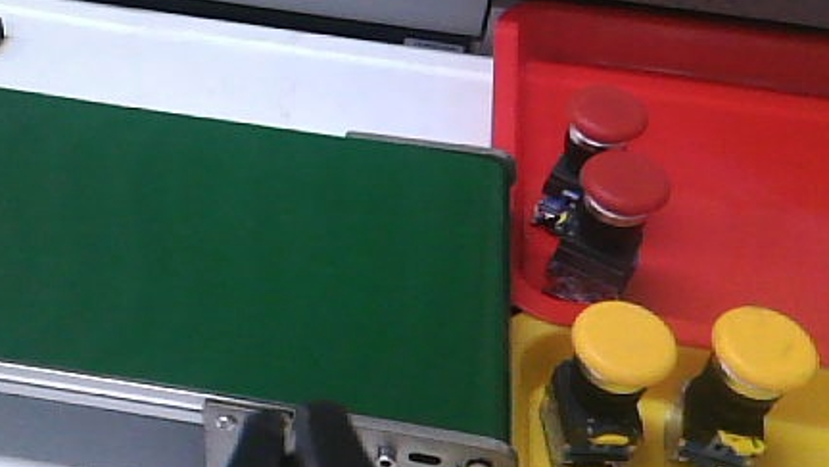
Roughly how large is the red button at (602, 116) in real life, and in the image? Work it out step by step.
Real span ≈ 3.5 cm
Edges: (568, 116), (645, 116)
Span in the image = 645 - 568 = 77 px
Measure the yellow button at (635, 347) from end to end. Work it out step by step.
Real span ≈ 3.6 cm
Edges: (574, 347), (674, 347)
Span in the image = 674 - 574 = 100 px
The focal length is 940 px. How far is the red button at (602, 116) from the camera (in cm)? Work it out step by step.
Depth = focal length × real span / span in the image = 940 × 3.5 / 77 = 42.7 cm
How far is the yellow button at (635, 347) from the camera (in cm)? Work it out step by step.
Depth = focal length × real span / span in the image = 940 × 3.6 / 100 = 33.8 cm
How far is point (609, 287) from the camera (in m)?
0.437
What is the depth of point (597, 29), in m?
0.576
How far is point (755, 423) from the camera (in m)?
0.369
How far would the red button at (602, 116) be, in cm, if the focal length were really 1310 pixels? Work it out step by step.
Depth = focal length × real span / span in the image = 1310 × 3.5 / 77 = 59.5 cm
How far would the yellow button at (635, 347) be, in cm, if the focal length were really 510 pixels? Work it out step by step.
Depth = focal length × real span / span in the image = 510 × 3.6 / 100 = 18.4 cm
